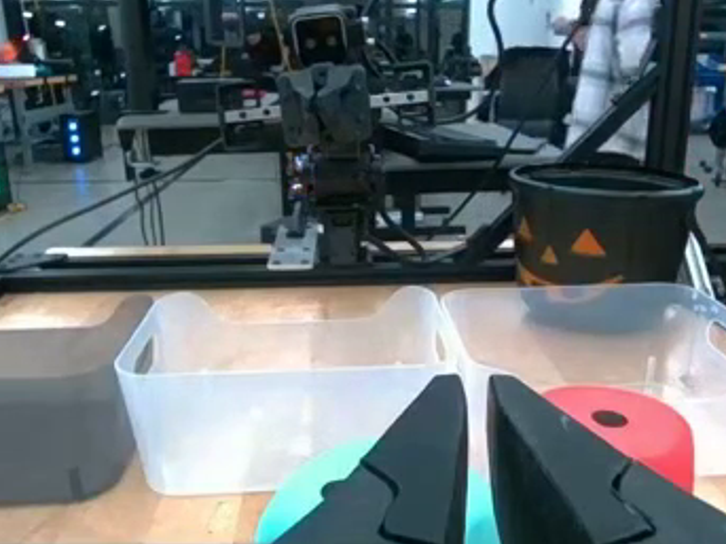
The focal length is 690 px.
Query: Which is farther away in this picture, the spot at x=322, y=386 or the spot at x=45, y=144?
Result: the spot at x=45, y=144
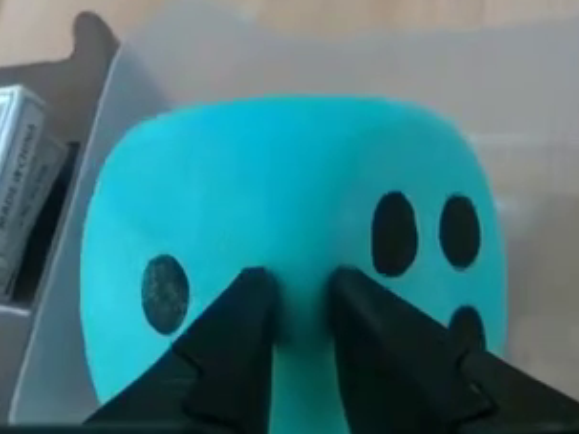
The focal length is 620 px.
Query: Which is farther away in this picture, the spot at x=344, y=140 or the spot at x=365, y=392?
Result: the spot at x=344, y=140
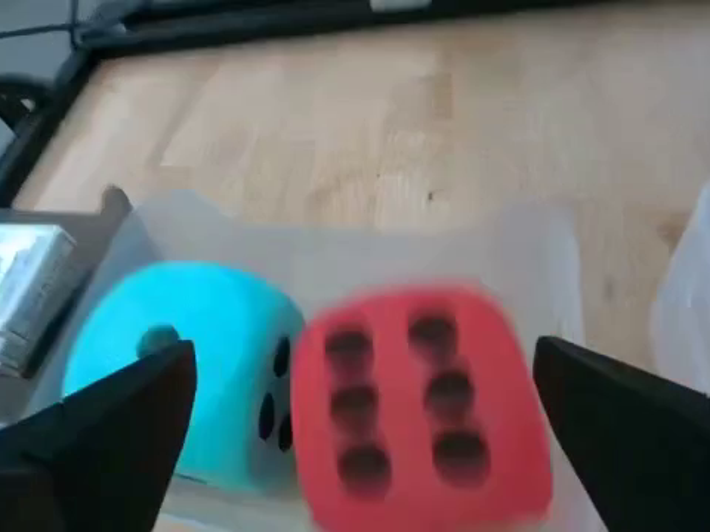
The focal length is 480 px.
Query: Which is farther away in this picture, the spot at x=355, y=507 or the spot at x=546, y=355?
Result: the spot at x=355, y=507
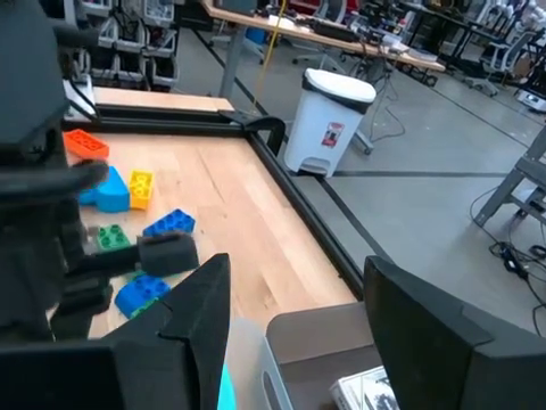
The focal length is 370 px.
Query: Which is farther away in this picture, the spot at x=14, y=96 or the spot at x=378, y=134?
Result: the spot at x=378, y=134
